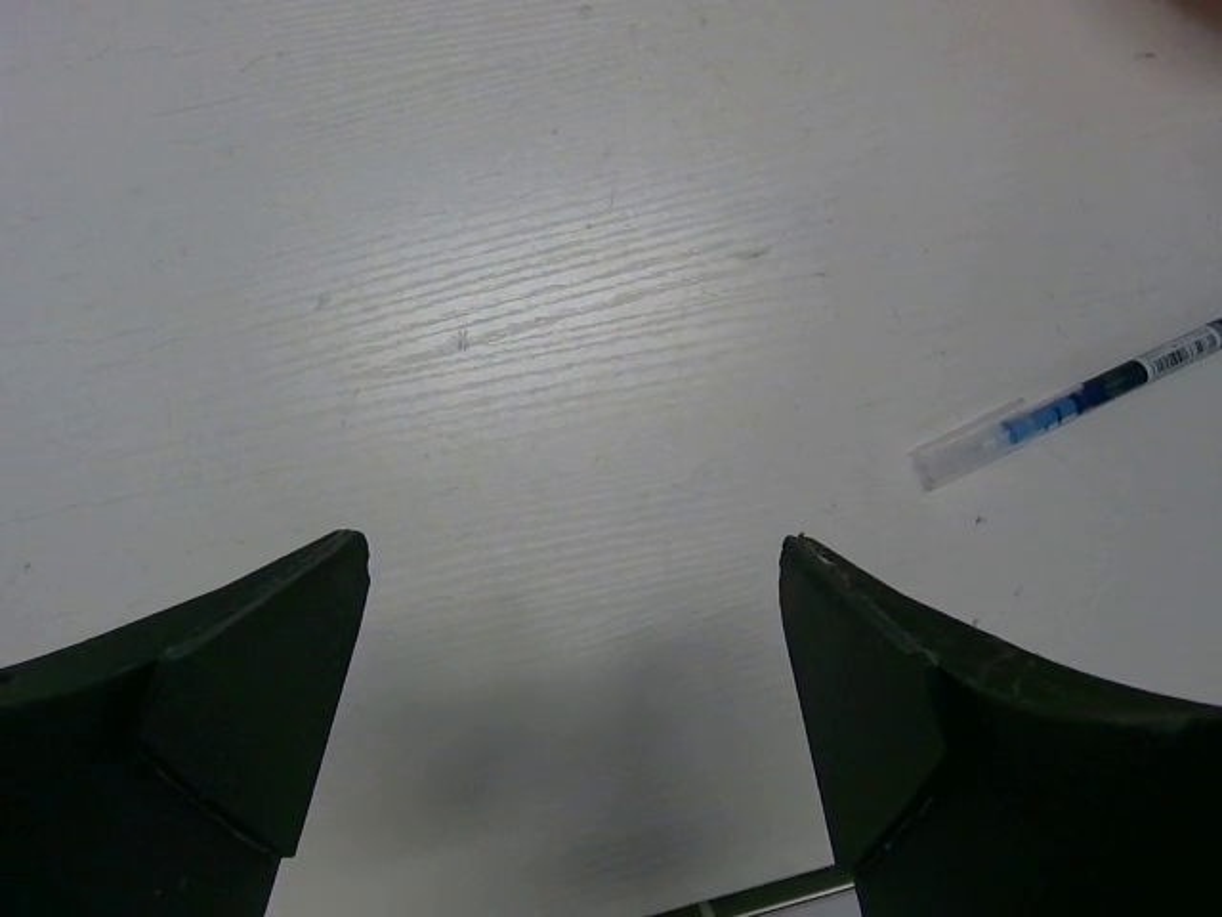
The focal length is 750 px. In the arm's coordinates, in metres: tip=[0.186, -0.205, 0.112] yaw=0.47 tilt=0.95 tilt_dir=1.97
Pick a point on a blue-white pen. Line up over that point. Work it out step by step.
Blue-white pen: at (944, 459)
Spot straight below the gripper: (551, 534)
Error right in the picture ≈ 0.132 m
Error up in the picture ≈ 0.026 m
Picture right, in the arm's axes = (cos(yaw), sin(yaw)) = (cos(0.47), sin(0.47)) = (0.892, 0.453)
Picture up, in the arm's axes = (-sin(yaw), cos(yaw)) = (-0.453, 0.892)
Move = error right × picture right + error up × picture up = 0.132 × (0.892, 0.453) + 0.026 × (-0.453, 0.892) = (0.106, 0.083) m
New position = tip + move = (0.186, -0.205) + (0.106, 0.083) = (0.292, -0.122) m
Length of the move = √(0.106² + 0.083²) = 0.135 m
Lined up already (within 0.02 m)? 0.135 ≥ 0.02, so no
